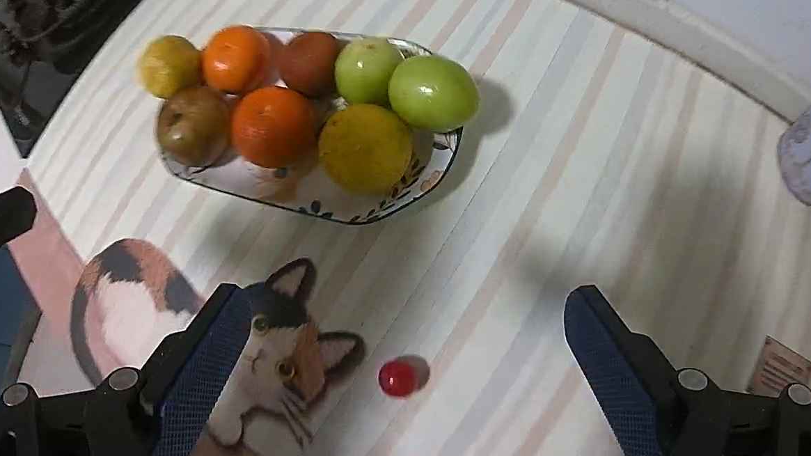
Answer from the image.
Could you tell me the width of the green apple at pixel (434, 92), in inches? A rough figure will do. Around 2 inches, I'd say.
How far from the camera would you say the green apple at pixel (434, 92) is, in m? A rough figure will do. The depth is 0.27 metres.
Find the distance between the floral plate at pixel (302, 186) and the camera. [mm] 319 millimetres or so.
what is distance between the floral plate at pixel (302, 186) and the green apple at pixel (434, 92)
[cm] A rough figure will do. roughly 12 centimetres
